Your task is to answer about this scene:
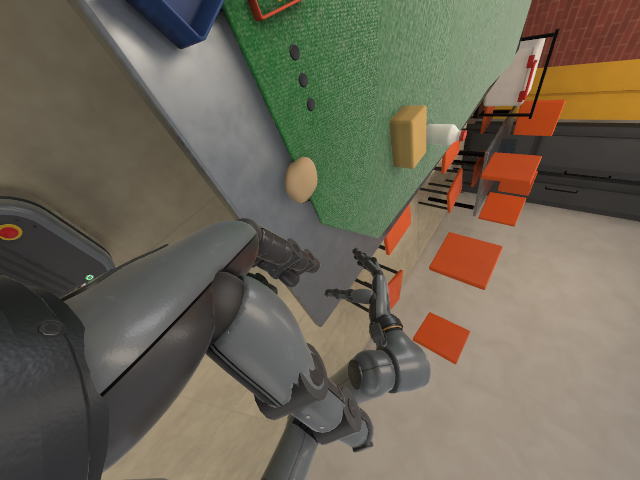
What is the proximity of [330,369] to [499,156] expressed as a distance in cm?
328.9

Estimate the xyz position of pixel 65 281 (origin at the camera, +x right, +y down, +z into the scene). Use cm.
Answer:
(-84.6, 13.8, 81.0)

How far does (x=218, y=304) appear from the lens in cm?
7.7

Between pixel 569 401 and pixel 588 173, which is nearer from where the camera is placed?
pixel 569 401

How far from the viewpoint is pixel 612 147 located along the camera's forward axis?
3552 mm

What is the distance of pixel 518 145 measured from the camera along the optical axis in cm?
424.8

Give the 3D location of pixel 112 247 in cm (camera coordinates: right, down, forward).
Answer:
(-92.2, 3.3, 108.3)

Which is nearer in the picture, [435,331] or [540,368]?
[435,331]

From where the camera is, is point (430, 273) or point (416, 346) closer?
point (416, 346)

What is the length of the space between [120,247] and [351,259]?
1.062 metres

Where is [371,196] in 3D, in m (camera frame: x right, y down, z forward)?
(0.226, -0.191, 1.071)

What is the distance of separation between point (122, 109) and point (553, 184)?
601.0cm

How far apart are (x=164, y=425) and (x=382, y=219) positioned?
188.8 cm

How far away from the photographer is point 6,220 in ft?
2.228

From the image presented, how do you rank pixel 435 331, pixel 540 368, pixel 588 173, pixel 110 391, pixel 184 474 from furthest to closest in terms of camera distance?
pixel 588 173
pixel 540 368
pixel 435 331
pixel 184 474
pixel 110 391

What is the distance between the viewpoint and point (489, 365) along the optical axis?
342.0cm

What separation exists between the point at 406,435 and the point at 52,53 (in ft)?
14.655

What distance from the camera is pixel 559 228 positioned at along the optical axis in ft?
14.465

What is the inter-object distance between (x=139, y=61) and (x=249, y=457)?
325.0cm

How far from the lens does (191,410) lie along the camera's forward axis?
5.599 ft

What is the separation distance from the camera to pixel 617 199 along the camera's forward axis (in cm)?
394.5

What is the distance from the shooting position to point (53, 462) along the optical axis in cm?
3.7

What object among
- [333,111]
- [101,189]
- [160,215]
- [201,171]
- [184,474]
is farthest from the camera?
[184,474]
